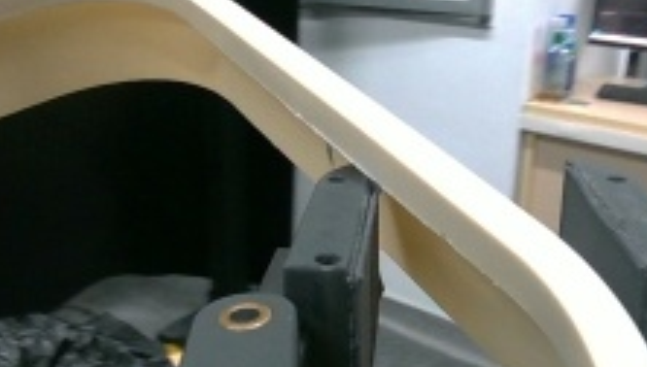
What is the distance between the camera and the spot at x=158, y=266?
1.90m

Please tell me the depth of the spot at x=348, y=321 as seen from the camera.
0.08m

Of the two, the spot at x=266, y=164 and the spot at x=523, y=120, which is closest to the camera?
the spot at x=523, y=120

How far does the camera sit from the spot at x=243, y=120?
1.73m

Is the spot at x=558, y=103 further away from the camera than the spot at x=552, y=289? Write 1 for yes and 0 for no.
1

